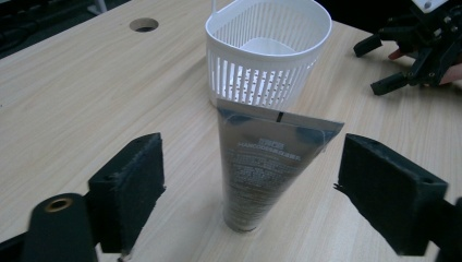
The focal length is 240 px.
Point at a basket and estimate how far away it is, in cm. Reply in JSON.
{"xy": [268, 34], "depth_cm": 35.6}
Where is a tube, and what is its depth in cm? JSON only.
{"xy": [274, 140], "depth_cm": 11.6}
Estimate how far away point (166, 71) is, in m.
0.343
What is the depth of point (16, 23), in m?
1.548
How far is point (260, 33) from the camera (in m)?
0.354
